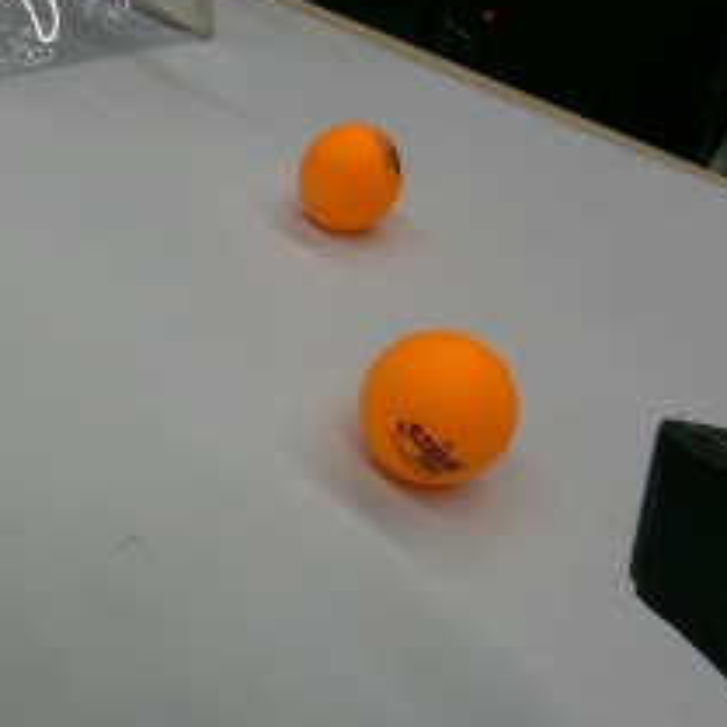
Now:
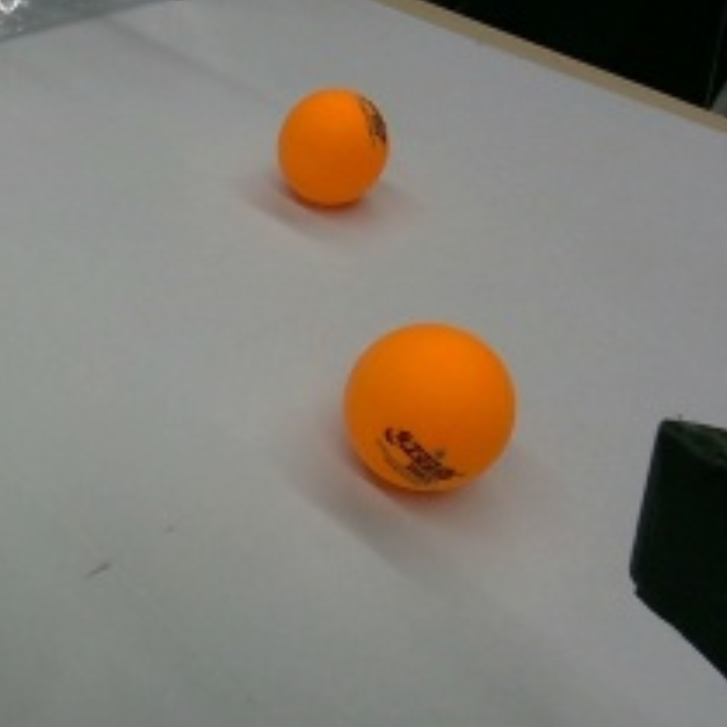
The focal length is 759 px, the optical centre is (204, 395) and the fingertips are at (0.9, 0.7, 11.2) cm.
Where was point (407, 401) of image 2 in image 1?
[419, 397]
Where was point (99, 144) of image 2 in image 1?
[129, 166]
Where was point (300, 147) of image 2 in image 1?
[320, 175]
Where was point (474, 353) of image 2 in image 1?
[481, 357]
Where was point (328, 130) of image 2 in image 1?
[347, 160]
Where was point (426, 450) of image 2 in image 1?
[436, 442]
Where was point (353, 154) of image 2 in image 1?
[369, 184]
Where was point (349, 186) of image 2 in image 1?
[365, 213]
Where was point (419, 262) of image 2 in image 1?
[428, 285]
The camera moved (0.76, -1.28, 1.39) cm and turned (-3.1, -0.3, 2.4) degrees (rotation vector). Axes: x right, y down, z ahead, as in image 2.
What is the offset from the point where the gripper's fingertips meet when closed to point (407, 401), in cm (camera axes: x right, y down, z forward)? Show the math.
In image 1: (419, 397)
Lens distortion: small
Corrected for the turn = (419, 397) rotated by (3.1, 0.3, -2.4) degrees = (423, 347)
Disparity in y = 347 - 401 = -54 px
Pixels from centre = 347 - 395 = -48 px
Depth = (focal length × move down - pixels from centre × move ahead) / disparity = (759 × (-1.28) - (-48) × 1.39) / (-54) = (-971.52 - (-66.72)) / (-54) = -904.8 / (-54) = 16.8 cm
Right of the camera = (x - centre x) × depth / focal length = (407 - 204) × 16.8 / 759 = 4.5 cm
Down from the camera = (y - centre y) × depth / focal length = (401 - 395) × 16.8 / 759 = 0.1 cm
From the fingertips = (right, down, depth) - fingertips = (4.5, 0.1, 16.8) - (0.9, 0.7, 11.2) = (3.6, -0.6, 5.6) cm
Between the fingers? no
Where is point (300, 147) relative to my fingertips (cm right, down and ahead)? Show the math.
In image 1: (320, 175)
Lens distortion: small
Corrected for the turn = (320, 175) rotated by (3.1, 0.3, -2.4) degrees = (316, 125)
Disparity in y = 125 - 147 = -22 px
Pixels from centre = 125 - 395 = -270 px
Depth = (focal length × move down - pixels from centre × move ahead) / disparity = (759 × (-1.28) - (-270) × 1.39) / (-22) = (-971.52 - (-375.3)) / (-22) = -596.22 / (-22) = 27.1 cm
Right of the camera = (x - centre x) × depth / focal length = (300 - 204) × 27.1 / 759 = 3.4 cm
Down from the camera = (y - centre y) × depth / focal length = (147 - 395) × 27.1 / 759 = -8.9 cm
From the fingertips = (right, down, depth) - fingertips = (3.4, -8.9, 27.1) - (0.9, 0.7, 11.2) = (2.5, -9.6, 15.9) cm
Between the fingers? no
